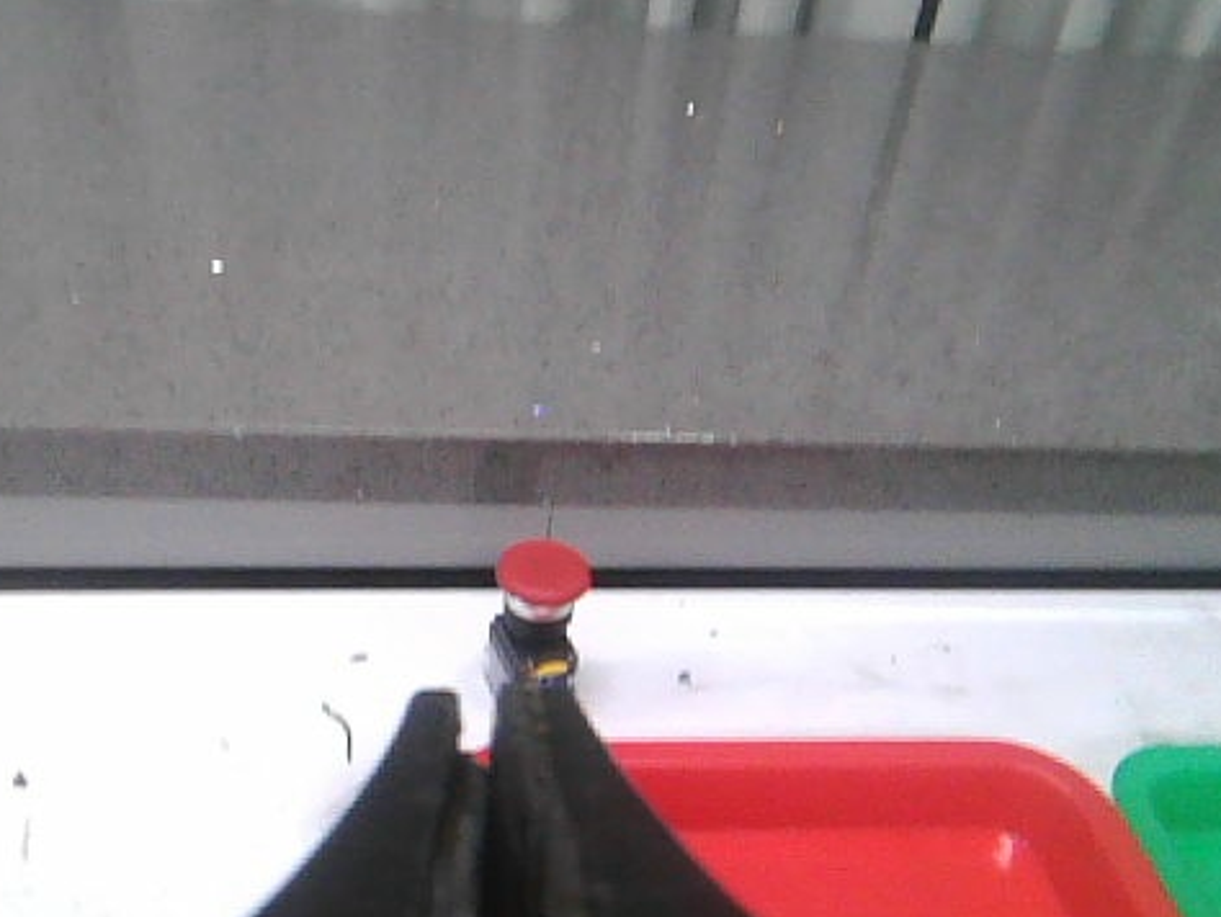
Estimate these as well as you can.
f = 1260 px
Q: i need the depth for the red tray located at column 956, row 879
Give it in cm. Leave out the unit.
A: 48.6
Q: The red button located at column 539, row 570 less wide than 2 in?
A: yes
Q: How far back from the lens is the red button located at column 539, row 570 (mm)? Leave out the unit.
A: 504
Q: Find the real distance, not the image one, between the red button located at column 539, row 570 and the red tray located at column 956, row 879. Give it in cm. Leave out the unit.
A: 19.8
